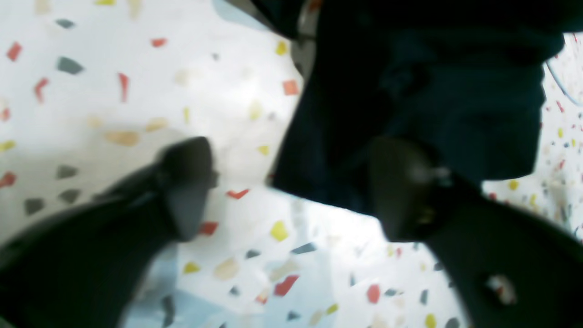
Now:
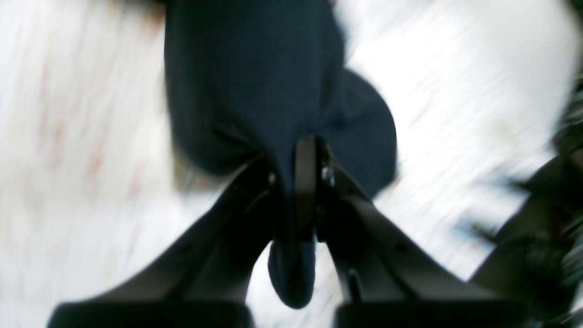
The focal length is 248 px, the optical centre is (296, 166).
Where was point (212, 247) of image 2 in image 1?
on the gripper
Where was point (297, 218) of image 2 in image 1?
moved
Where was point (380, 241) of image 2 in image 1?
on the gripper
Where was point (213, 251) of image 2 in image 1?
on the gripper
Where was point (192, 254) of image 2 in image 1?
on the gripper
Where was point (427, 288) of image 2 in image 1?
on the gripper
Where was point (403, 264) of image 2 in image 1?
on the gripper
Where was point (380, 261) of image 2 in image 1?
on the gripper
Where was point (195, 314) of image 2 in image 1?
on the gripper
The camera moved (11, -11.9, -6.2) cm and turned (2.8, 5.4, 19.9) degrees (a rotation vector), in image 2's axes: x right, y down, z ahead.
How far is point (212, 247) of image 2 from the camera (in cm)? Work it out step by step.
In image 1: it moves with the camera, so can't triangulate
Depth ≈ 6.2 cm
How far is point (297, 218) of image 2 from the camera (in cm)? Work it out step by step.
In image 1: it moved, so can't triangulate
Depth ≈ 9.3 cm
